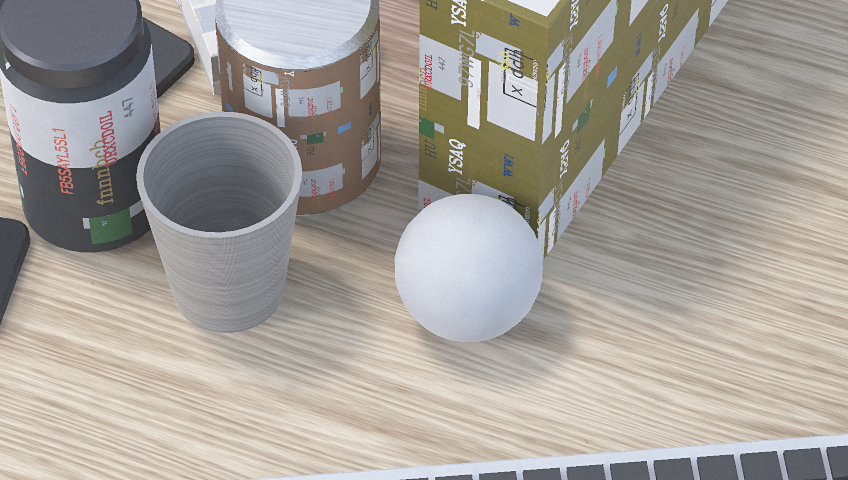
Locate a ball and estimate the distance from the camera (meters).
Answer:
(468, 267), 1.210 meters

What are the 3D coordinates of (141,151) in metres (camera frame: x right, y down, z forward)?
(-0.127, -0.040, 1.248)

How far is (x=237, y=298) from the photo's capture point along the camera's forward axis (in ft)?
4.054

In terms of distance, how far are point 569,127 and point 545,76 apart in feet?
0.212

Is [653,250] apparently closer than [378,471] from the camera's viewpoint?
No

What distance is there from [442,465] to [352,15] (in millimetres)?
205

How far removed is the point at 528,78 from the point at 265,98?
0.128 metres

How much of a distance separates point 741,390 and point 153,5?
14.40 inches

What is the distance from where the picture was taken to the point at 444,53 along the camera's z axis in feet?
3.950

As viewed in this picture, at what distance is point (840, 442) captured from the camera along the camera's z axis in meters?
1.208

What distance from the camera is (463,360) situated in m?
1.252

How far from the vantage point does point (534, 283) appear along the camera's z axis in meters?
1.228

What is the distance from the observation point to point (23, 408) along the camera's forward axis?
1.234 metres

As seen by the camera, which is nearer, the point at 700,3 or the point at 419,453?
the point at 419,453

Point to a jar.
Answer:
(79,116)

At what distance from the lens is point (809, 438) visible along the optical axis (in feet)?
3.966

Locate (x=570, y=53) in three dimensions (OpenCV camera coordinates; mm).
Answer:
(63, -81, 1196)

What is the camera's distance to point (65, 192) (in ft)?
4.101
